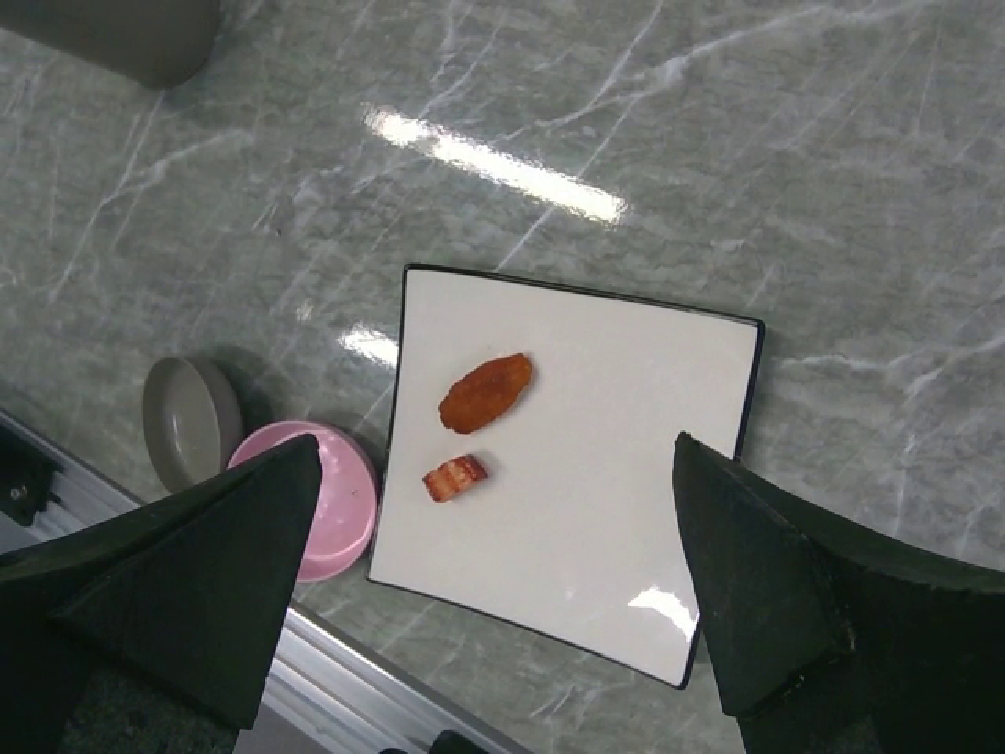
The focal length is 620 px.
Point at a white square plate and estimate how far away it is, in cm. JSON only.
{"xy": [562, 545], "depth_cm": 38.0}
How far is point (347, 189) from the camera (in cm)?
41.9
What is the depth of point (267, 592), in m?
0.118
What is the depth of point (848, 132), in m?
0.320
